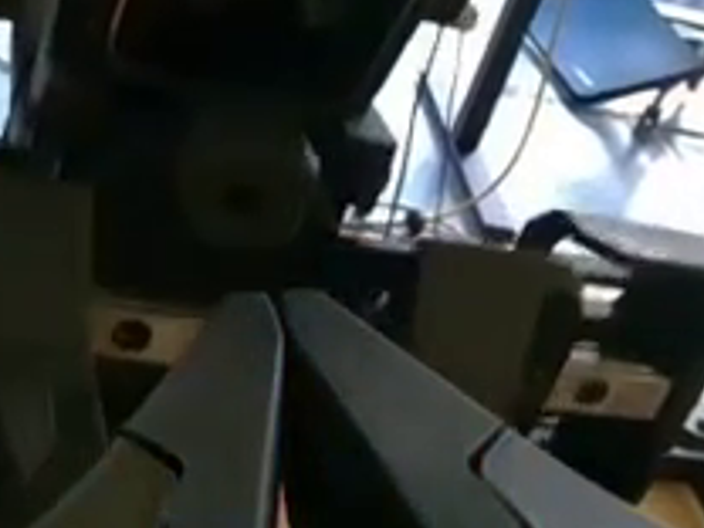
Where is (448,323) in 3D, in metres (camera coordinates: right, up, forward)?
(0.014, -0.009, 0.172)

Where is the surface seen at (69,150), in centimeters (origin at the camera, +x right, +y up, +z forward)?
(-4.4, 1.8, 16.7)

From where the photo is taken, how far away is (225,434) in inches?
2.89

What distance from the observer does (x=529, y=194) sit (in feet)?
8.916

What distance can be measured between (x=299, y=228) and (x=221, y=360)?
0.093 metres

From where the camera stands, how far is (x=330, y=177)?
18.7 cm

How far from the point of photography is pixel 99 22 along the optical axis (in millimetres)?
164

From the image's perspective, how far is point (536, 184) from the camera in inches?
109.41

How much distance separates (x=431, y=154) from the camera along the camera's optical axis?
275.0 cm

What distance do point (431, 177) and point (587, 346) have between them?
8.141ft

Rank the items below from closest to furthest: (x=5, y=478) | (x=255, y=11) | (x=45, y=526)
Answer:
(x=45, y=526) → (x=5, y=478) → (x=255, y=11)

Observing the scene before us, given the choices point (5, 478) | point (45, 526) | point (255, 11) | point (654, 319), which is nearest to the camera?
point (45, 526)

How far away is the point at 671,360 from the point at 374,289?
0.051 meters

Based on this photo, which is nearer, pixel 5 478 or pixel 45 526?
pixel 45 526

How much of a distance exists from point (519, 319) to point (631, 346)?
0.080 feet

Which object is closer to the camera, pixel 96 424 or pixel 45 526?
pixel 45 526

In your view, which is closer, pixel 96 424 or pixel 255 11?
pixel 96 424

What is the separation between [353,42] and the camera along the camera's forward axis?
0.168 metres

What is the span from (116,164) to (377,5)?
0.047 metres

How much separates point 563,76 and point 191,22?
3180mm

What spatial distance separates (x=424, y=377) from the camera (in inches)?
3.36

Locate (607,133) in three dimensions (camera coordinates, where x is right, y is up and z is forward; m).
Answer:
(0.696, 0.369, 3.155)

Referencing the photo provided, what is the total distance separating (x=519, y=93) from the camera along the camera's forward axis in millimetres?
3152
